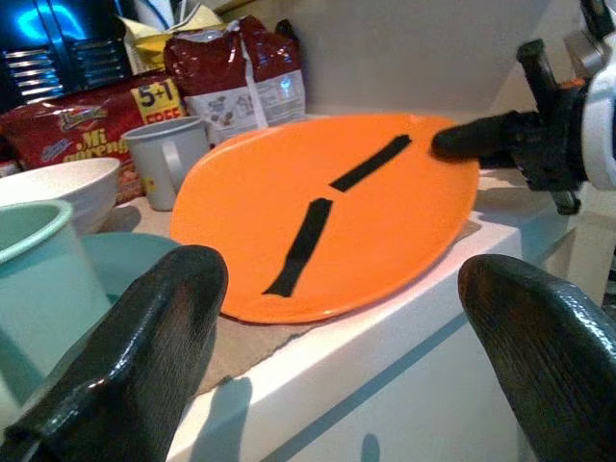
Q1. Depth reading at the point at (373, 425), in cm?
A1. 26.2 cm

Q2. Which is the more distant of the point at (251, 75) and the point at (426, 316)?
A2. the point at (251, 75)

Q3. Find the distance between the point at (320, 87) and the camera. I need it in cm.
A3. 53.0 cm

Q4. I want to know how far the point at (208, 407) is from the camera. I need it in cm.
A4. 16.5 cm

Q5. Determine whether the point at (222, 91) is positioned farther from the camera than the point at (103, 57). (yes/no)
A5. no

